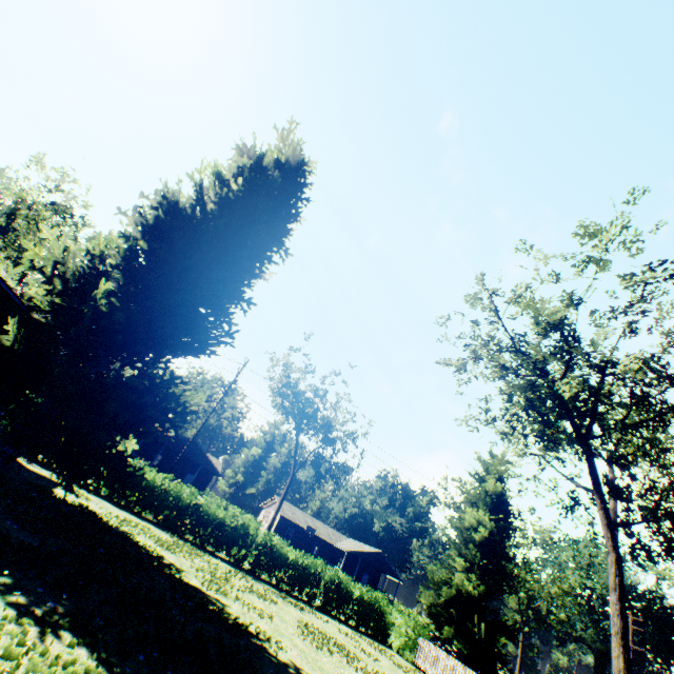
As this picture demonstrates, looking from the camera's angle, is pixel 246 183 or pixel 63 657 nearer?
pixel 63 657

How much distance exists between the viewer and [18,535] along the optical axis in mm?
7430

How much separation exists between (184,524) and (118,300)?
13.7m

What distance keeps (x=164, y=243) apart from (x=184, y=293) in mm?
2417

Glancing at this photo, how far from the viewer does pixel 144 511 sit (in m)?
17.8

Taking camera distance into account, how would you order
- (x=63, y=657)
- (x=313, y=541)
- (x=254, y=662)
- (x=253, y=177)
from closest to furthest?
(x=63, y=657)
(x=254, y=662)
(x=253, y=177)
(x=313, y=541)

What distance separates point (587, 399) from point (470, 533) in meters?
15.4

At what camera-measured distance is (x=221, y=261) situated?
14.7 m

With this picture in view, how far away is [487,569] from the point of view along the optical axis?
26.3m

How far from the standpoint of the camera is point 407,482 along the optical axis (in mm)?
79250

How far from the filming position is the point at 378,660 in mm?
15078

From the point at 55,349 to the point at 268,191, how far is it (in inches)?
446

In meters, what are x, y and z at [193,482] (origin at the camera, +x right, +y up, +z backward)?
(-19.26, -19.54, -45.16)

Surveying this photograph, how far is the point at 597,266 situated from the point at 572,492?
44.6 ft

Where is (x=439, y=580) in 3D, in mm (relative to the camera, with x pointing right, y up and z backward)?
(7665, -18199, -25156)

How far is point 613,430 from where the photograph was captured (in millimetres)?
14258

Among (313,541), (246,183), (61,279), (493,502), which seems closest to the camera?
(61,279)

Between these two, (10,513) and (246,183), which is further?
(246,183)

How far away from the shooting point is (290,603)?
54.7 feet

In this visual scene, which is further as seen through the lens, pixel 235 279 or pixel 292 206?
pixel 292 206

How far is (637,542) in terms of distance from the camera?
58.2 ft

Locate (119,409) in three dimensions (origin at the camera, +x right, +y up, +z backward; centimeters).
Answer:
(-741, -246, -1148)

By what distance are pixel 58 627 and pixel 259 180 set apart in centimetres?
1725
